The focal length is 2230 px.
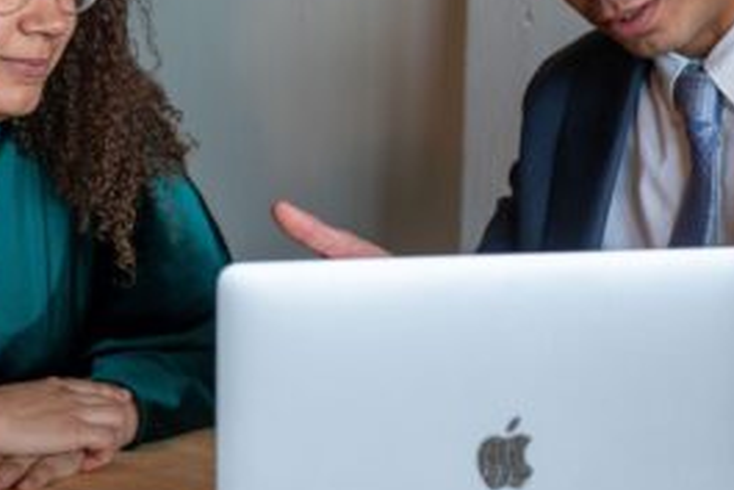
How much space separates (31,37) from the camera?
2.08 meters

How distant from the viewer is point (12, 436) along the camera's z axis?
1.95 m

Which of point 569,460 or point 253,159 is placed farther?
point 253,159

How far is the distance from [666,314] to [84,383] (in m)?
0.84

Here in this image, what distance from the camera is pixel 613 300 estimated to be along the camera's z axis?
1.37m

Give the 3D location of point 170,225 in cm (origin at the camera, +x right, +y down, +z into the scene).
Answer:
(-20, -2, 227)

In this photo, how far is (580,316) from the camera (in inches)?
53.6

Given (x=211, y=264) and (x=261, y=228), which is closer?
(x=211, y=264)

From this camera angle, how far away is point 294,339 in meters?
1.31

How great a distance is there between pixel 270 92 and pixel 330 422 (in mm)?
2389

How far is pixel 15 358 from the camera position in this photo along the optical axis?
218cm

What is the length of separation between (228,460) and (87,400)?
74 cm

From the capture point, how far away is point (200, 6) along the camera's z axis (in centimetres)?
379

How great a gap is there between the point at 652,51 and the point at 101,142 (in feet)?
1.89

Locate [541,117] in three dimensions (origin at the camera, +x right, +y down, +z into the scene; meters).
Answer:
(0.20, -0.14, 2.53)

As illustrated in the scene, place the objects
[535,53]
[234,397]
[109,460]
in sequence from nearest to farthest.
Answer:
[234,397] < [109,460] < [535,53]

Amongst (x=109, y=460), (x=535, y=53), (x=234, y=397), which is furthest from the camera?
(x=535, y=53)

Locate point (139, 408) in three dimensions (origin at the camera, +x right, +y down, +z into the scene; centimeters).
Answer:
(-22, 15, 212)

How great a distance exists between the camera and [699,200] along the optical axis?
230 centimetres

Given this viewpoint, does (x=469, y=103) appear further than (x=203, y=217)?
Yes

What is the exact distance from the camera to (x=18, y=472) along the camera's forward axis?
1942 millimetres

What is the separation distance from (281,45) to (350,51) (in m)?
0.16

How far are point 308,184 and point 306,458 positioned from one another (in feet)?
7.66
